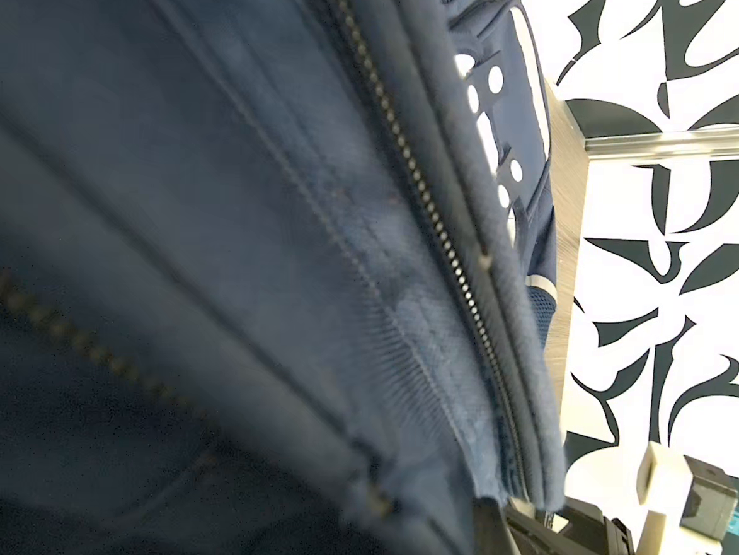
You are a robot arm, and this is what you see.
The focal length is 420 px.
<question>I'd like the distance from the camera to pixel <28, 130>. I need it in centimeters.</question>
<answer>5.4cm</answer>
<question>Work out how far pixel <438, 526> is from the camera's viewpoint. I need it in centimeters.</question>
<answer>7.8cm</answer>
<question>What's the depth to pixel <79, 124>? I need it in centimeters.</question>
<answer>5.4cm</answer>
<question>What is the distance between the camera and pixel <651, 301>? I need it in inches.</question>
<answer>24.9in</answer>
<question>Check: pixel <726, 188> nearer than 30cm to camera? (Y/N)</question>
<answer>N</answer>
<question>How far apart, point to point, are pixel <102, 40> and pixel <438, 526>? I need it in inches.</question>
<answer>3.3in</answer>
